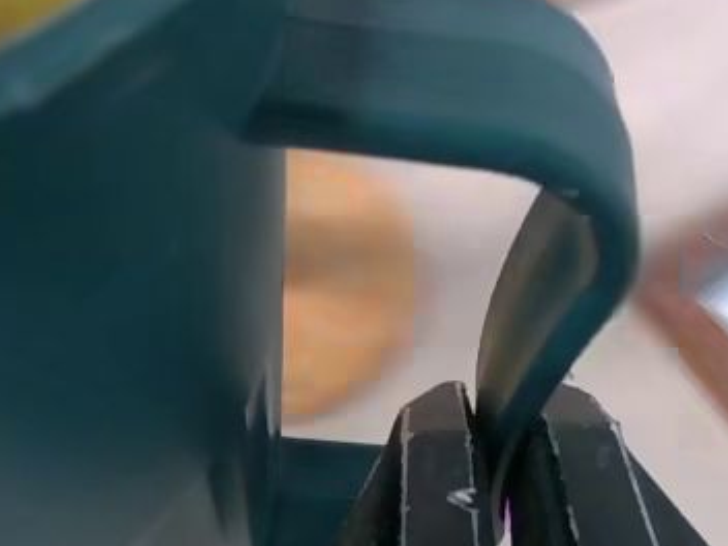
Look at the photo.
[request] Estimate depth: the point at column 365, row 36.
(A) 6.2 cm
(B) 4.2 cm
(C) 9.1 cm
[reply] A
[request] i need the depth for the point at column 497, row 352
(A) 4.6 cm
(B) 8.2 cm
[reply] B
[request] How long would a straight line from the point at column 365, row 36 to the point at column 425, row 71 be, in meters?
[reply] 0.005 m
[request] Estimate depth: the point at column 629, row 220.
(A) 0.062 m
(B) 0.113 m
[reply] A
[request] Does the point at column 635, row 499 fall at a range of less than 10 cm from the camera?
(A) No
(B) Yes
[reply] B
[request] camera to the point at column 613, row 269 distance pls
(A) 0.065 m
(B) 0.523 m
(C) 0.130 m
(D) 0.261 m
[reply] A
